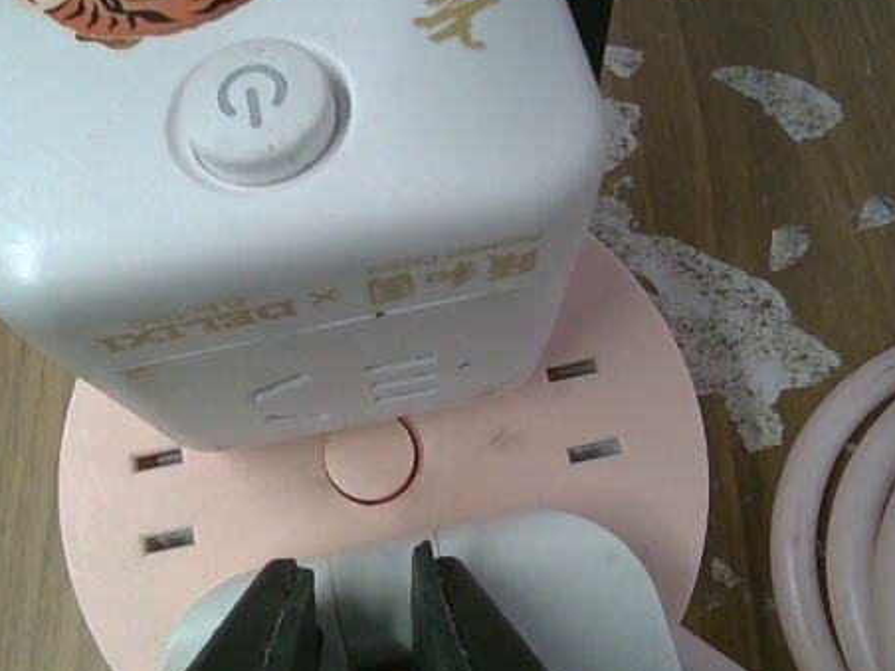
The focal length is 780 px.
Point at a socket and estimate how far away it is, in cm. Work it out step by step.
Pixel: (595, 442)
Endpoints: (62, 525), (699, 418)
Size in the image = √((699 - 62)² + (525 - 418)²) = 646 px
Actual size ≈ 10.0 cm
Distance = focal length × actual size / size in the image = 780 × 10.0 / 646 = 12.1 cm
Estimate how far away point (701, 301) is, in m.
0.15
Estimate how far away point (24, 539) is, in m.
0.16
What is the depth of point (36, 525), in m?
0.16
